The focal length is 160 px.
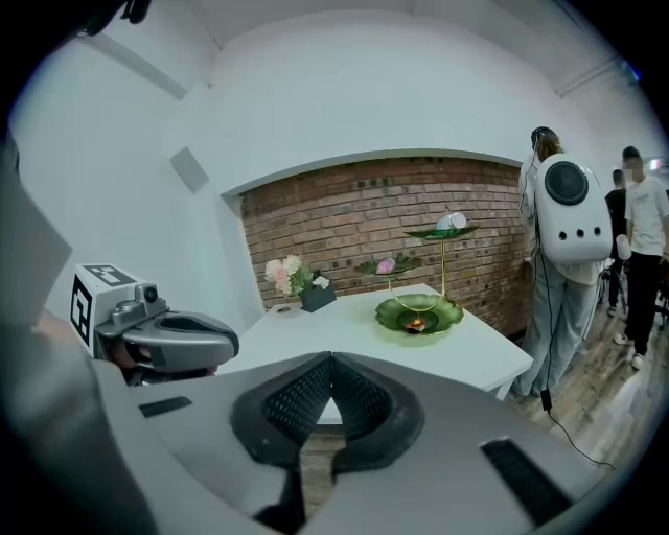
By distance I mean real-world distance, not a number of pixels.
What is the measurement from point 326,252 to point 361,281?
254 millimetres

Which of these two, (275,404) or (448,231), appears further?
(448,231)

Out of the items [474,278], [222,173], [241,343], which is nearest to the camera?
[241,343]

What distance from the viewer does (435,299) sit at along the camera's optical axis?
471 millimetres

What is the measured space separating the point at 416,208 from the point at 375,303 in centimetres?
58.2

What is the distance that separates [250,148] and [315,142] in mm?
330

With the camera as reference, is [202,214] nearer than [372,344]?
No

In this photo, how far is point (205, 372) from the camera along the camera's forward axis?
114 millimetres

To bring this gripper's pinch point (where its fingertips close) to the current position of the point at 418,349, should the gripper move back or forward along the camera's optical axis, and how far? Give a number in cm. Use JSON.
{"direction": "forward", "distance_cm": 22.0}

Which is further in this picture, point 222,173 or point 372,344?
point 222,173

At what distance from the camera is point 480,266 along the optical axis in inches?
31.84

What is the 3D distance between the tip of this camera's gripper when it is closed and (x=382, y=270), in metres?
0.327

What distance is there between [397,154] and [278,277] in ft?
2.653

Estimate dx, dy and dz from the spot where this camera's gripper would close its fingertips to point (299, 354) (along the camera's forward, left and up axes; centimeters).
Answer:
(28.7, 8.9, -16.4)

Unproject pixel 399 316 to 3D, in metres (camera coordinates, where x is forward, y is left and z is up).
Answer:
(0.463, -0.201, -0.130)

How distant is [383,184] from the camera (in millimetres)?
772

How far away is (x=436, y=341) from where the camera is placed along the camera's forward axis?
33.7cm

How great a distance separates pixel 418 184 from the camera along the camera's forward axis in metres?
0.754

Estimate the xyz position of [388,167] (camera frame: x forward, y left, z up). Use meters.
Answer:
(0.749, -0.292, 0.586)

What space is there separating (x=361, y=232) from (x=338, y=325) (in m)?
0.525

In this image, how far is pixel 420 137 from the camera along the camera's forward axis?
1.894 feet

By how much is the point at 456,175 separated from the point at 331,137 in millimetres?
749

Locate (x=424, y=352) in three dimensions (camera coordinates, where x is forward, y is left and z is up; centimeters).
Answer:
(31.1, -20.4, -17.9)

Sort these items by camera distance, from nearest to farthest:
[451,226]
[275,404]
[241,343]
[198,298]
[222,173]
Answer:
[275,404] → [451,226] → [241,343] → [198,298] → [222,173]

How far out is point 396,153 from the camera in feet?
2.112

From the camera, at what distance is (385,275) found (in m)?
0.389

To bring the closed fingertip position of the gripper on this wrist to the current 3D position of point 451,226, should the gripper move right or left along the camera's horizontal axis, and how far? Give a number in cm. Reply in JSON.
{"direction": "right", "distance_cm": 22.5}
